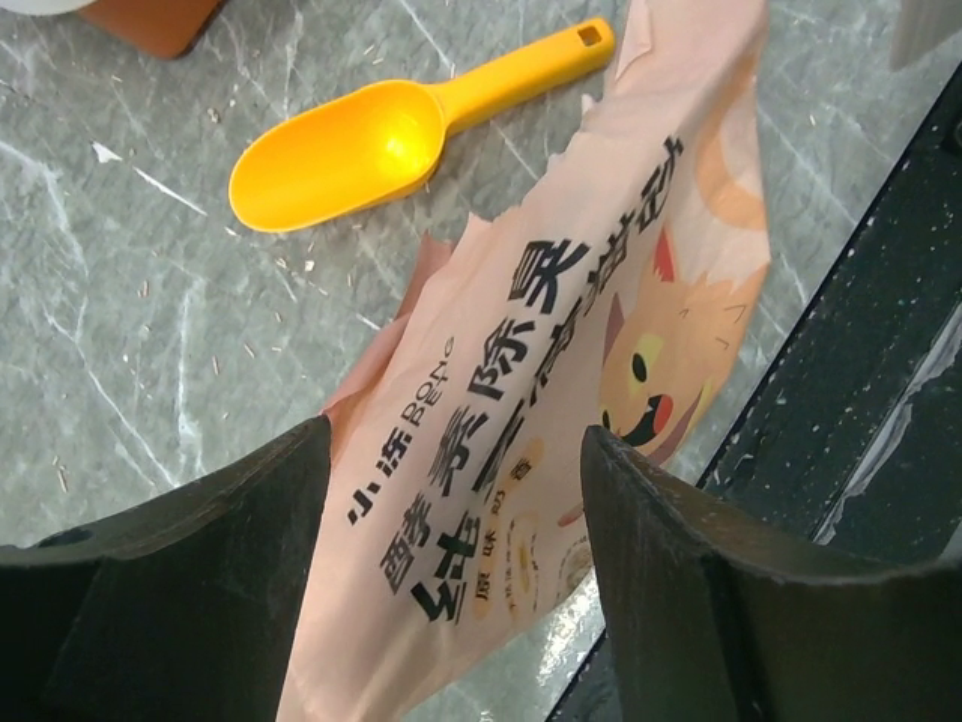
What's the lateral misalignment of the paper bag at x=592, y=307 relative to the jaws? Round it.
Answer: 4 cm right
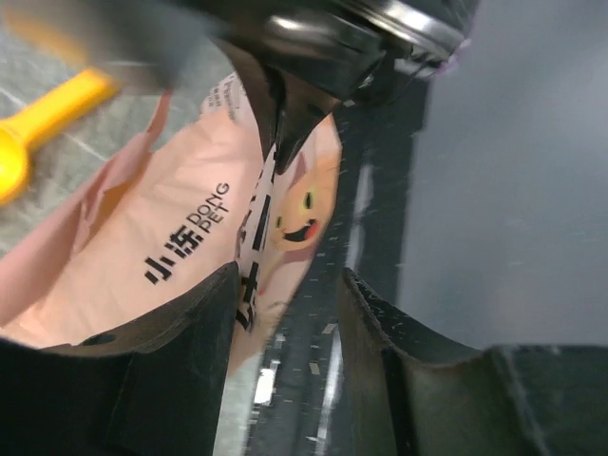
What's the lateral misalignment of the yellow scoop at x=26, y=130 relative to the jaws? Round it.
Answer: 21 cm left
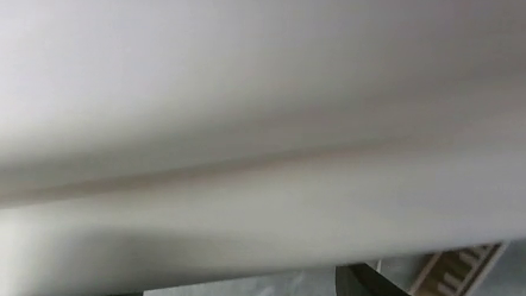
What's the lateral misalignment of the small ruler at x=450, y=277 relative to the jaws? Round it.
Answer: 8 cm right
